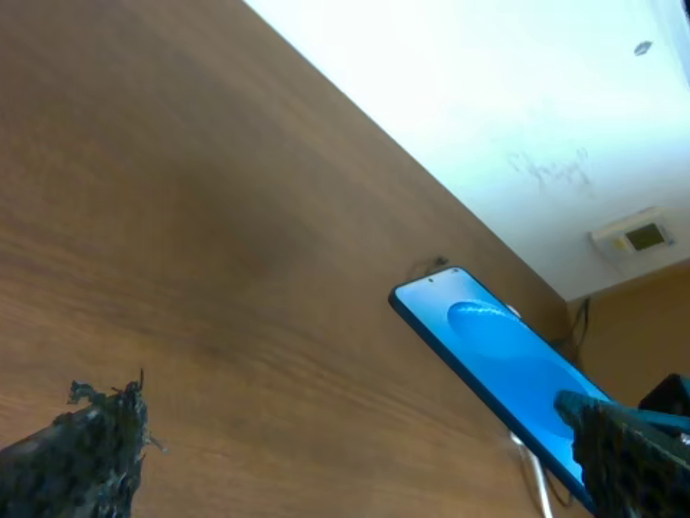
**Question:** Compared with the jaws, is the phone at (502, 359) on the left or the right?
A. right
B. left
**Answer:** A

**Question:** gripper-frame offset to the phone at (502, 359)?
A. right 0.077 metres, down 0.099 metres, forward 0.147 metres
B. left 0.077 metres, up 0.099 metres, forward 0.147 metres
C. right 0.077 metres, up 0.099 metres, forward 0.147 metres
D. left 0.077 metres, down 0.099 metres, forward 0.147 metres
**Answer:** A

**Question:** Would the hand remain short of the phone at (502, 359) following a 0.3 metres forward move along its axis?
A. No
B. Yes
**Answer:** A

